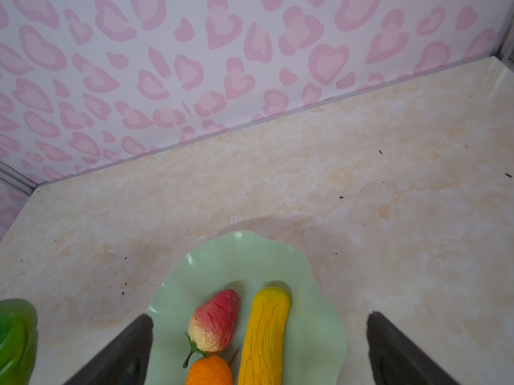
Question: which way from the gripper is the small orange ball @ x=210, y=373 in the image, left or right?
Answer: left

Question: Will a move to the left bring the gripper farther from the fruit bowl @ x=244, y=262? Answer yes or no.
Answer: no

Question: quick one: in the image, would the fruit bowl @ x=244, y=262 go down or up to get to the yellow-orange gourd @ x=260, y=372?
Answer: down

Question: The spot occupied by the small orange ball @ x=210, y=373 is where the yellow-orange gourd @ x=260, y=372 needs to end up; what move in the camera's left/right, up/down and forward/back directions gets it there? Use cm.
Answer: 5.1 cm left, 1.0 cm down and 1.2 cm forward

